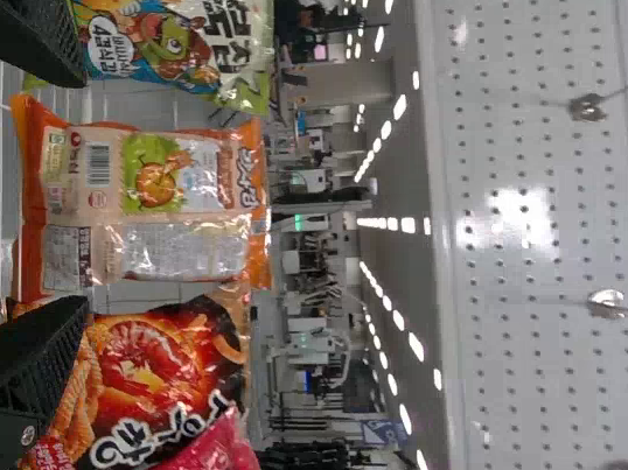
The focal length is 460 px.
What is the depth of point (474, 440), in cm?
39.8
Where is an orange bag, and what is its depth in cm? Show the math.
Position in the image: (128, 203)
Opposite edges: (23, 198), (265, 192)
Size in the image = sqrt((265 - 23)^2 + (198 - 192)^2) = 242 px
Physical size: about 21.1 cm
Distance from the camera = focal length * physical size / size in the image = 460 * 21.1 / 242 = 40.1 cm
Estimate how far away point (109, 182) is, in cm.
36.5
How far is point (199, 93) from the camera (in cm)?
43.3
